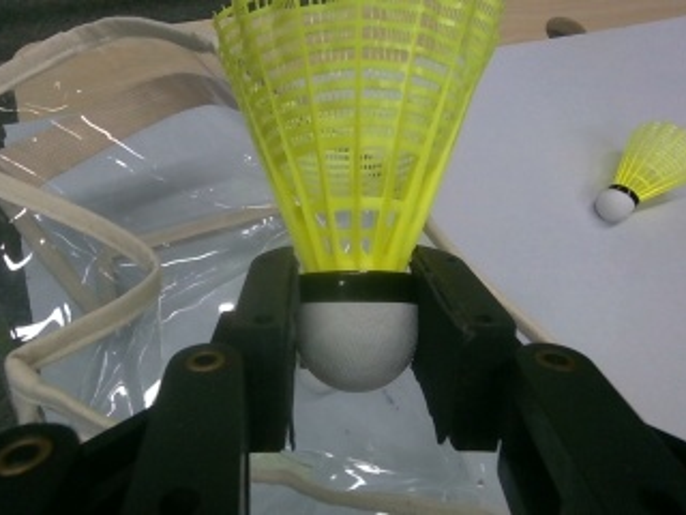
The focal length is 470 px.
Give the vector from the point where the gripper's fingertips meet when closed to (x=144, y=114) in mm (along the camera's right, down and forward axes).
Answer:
(-120, -93, 156)

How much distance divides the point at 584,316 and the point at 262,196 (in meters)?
0.27

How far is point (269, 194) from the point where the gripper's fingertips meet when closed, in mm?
249

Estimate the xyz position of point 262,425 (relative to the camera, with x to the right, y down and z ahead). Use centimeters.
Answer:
(-1.4, 2.8, 7.8)

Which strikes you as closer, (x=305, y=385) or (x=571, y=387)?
(x=571, y=387)

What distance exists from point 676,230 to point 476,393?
0.44 m

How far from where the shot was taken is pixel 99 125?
10.20 inches

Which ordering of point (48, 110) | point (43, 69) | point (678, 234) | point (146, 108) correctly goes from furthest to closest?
point (678, 234), point (48, 110), point (146, 108), point (43, 69)

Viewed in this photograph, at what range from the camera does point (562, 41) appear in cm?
47.9

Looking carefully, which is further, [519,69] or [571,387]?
[519,69]

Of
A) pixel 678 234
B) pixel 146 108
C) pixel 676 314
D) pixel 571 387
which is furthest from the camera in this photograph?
pixel 678 234

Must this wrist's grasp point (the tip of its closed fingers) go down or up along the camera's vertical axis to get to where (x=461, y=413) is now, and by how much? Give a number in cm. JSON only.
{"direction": "down", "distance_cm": 1.9}

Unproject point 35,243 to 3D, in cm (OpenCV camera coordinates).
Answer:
(-16.9, -0.8, 24.2)

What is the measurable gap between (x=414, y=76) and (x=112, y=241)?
0.17 meters

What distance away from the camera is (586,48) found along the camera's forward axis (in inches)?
18.99

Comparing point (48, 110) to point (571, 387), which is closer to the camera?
point (571, 387)

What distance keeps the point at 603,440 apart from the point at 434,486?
11.03 inches

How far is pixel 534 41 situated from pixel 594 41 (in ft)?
0.23

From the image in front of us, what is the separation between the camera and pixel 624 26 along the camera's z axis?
50.6 cm

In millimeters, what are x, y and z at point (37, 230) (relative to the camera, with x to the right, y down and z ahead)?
(-168, -15, 243)

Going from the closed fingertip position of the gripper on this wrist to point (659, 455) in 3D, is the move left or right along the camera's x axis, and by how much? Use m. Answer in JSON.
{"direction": "right", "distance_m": 0.035}

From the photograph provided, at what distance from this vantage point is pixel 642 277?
0.40 metres

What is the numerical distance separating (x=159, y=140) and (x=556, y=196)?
331mm

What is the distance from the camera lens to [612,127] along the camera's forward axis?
45.2 centimetres

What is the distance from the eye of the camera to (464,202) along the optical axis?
1.278 ft

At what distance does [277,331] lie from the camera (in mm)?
74

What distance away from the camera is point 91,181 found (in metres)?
0.33
